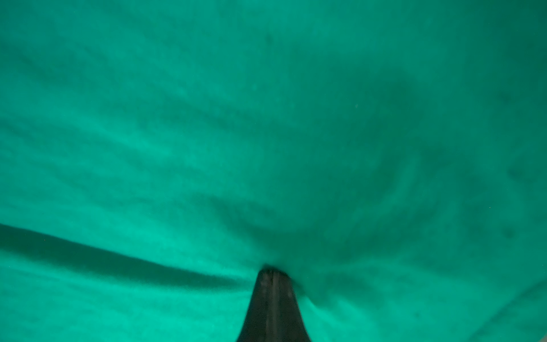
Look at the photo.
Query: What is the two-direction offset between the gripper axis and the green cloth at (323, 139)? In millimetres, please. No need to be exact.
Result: right by 19 / up by 65
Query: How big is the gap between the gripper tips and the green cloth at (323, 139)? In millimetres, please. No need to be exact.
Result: 68
